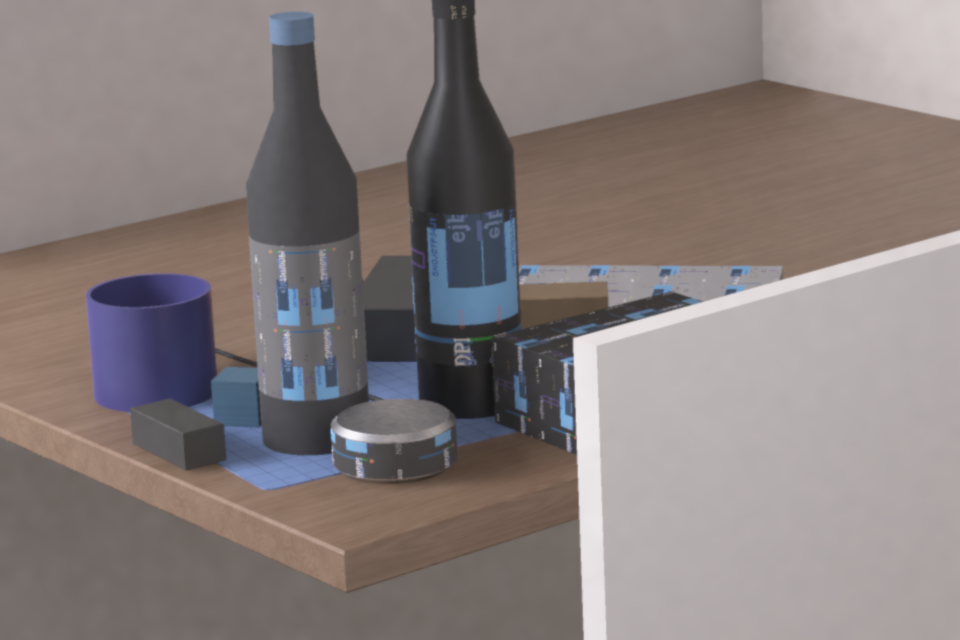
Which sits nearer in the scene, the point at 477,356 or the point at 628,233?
the point at 477,356

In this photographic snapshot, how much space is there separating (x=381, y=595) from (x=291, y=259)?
3.235 feet

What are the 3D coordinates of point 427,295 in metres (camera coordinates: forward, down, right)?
(2.281, -0.017, -0.037)

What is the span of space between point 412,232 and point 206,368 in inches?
7.67

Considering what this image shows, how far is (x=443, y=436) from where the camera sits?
2.175 meters

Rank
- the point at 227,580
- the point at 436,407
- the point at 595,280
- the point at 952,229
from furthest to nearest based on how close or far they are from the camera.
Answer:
1. the point at 227,580
2. the point at 952,229
3. the point at 595,280
4. the point at 436,407

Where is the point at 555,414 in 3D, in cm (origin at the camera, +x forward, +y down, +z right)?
(222.1, 6.5, 5.2)

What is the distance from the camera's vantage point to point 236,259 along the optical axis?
2.733 meters

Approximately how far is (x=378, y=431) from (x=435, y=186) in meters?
0.191

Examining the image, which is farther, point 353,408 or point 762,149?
point 762,149

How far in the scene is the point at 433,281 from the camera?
89.51 inches

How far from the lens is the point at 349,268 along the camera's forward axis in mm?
2211

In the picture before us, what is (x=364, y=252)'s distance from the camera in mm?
2737

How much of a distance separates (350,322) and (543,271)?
0.388m

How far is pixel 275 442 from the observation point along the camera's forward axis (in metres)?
2.243

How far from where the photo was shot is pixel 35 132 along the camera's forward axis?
2.782m

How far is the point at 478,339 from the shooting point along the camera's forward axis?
7.477 feet
